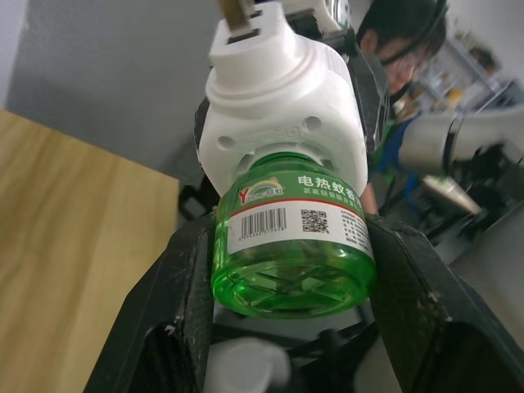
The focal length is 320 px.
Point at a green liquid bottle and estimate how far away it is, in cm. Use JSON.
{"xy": [293, 255], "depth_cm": 6.7}
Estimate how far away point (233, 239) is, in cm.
7.3
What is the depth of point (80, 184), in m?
0.446
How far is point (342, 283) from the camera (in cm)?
7.5
